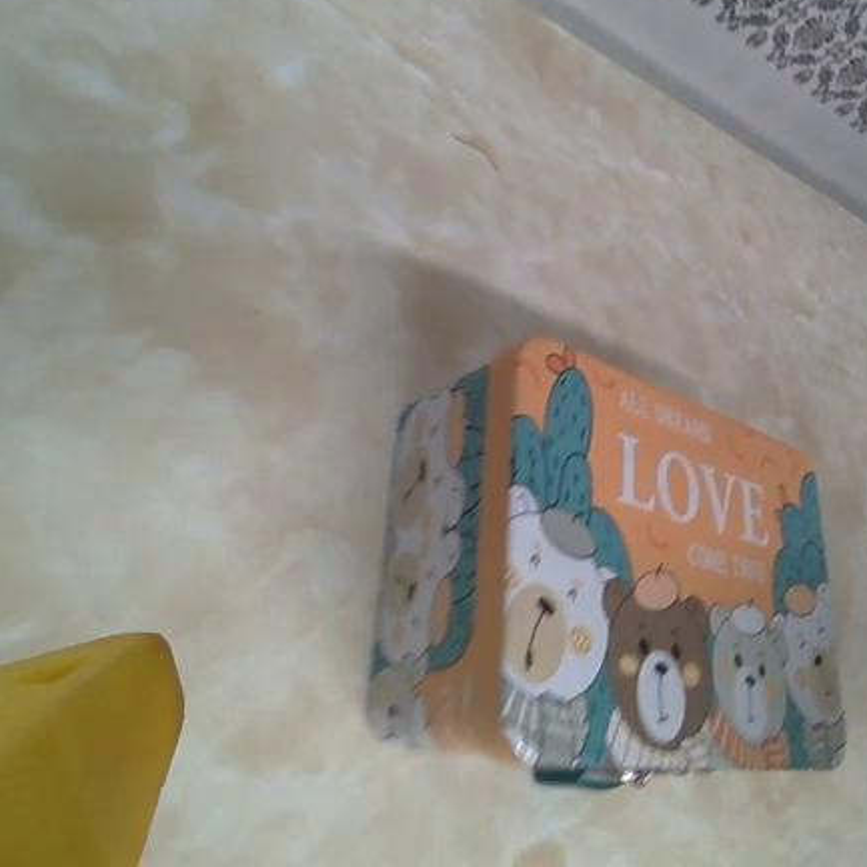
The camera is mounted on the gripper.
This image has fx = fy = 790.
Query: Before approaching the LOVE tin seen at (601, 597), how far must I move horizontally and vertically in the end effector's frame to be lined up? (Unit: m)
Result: 0.020 metres right, 0.090 metres down.
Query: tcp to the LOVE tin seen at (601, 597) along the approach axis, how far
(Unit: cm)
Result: 12.1 centimetres.
